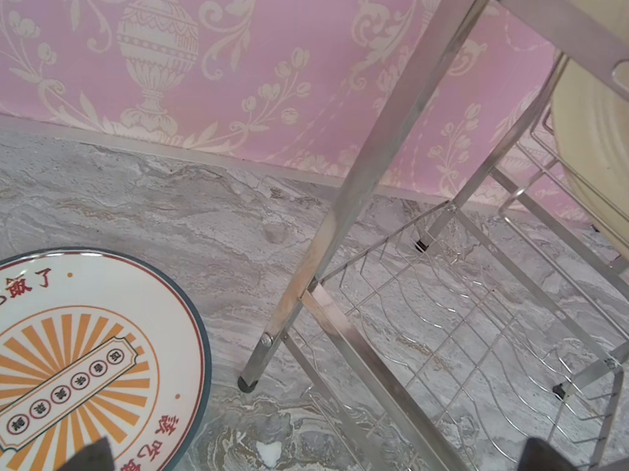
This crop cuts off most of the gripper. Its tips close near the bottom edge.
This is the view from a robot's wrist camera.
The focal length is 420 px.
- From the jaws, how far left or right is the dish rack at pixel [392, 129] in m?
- Right: 0.034 m.
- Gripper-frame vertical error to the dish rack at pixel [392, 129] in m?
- Up: 0.039 m.
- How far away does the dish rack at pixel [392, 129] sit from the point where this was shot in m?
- 0.186 m.
